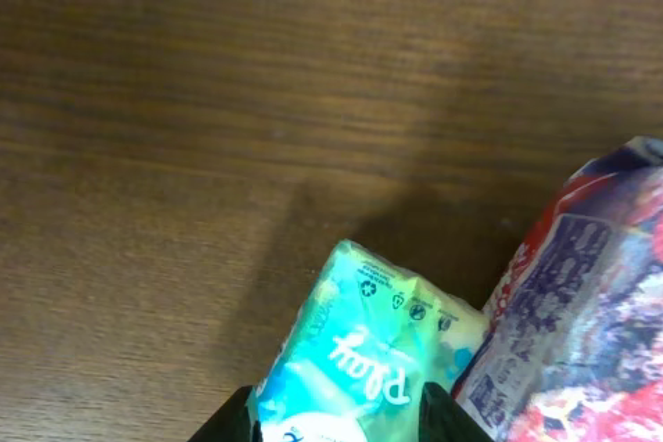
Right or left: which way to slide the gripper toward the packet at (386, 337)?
right

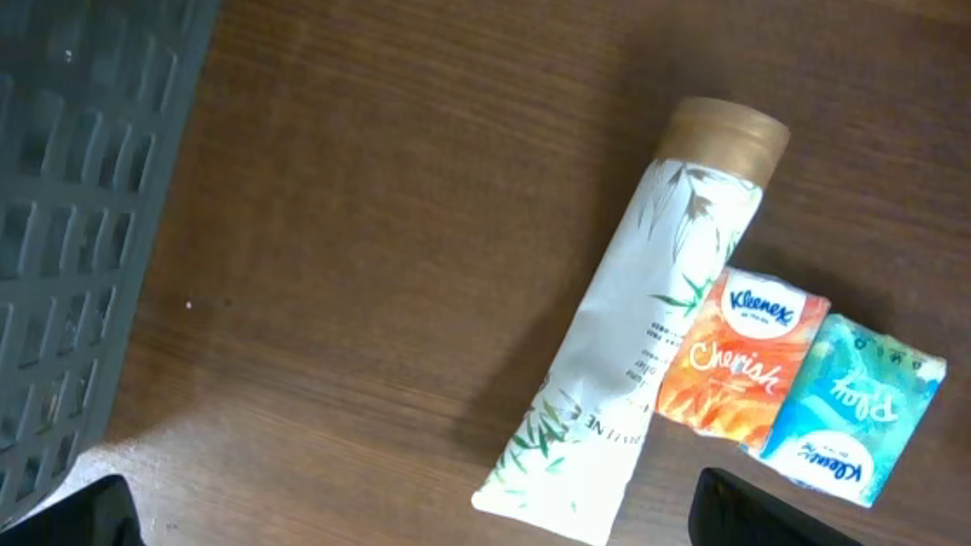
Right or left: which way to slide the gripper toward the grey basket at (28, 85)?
left

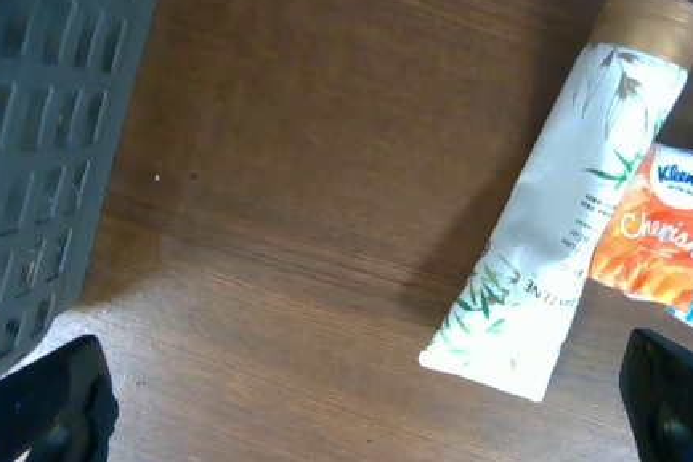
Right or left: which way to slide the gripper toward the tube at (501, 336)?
right

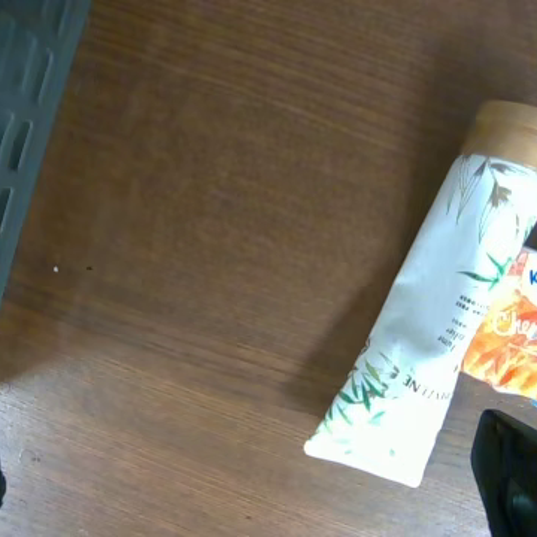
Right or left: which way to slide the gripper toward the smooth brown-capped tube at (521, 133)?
right

